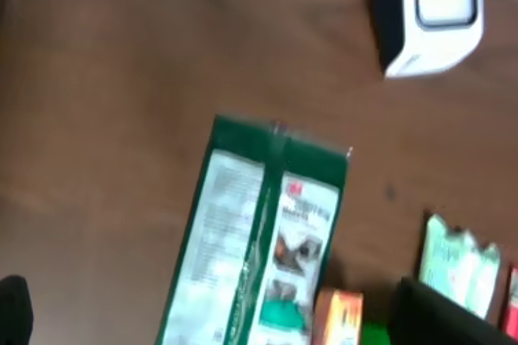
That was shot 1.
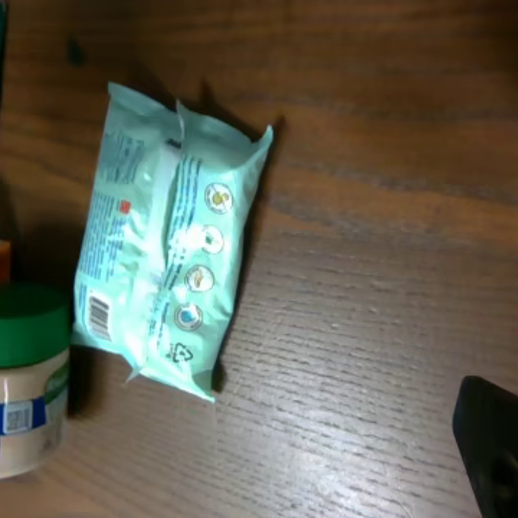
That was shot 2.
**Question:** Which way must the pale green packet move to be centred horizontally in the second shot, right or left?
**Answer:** right

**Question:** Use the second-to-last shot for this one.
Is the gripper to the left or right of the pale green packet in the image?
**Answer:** left

